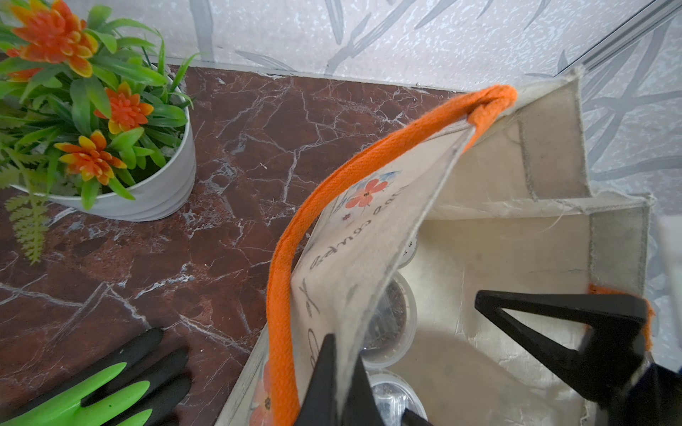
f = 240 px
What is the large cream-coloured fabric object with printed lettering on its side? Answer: It is a canvas bag.
Taking 40 cm as the threshold, is the white flower pot at (147, 192) beyond it from the camera? Answer yes or no. Answer: no
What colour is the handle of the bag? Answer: The bag's handle is orange.
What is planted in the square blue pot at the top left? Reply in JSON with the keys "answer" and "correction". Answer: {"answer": "a leafy green plant with orange flowers", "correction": "the pot is round and white, not square and blue"}
The surface at (489, 65) is how far from the camera, in centimetres? Roughly is fine. Answer: 53 cm
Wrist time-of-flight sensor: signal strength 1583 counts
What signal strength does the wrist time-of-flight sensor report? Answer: 1583 counts
Camera-wise, the surface at (269, 240) or the surface at (351, 329), which is closer? Answer: the surface at (351, 329)
